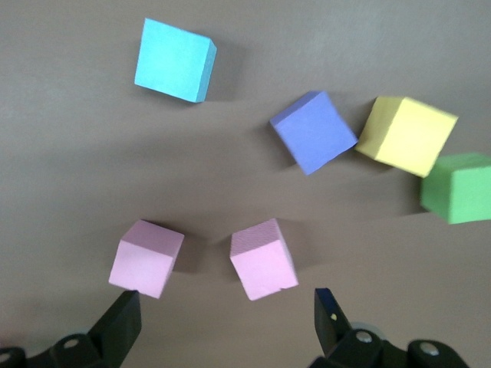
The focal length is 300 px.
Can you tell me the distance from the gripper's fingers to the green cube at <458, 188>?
The green cube at <458, 188> is 11 in away.
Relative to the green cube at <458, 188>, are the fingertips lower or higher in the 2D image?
In the 2D image, the fingertips appear lower than the green cube at <458, 188>.
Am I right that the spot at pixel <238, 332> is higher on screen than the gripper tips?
No.
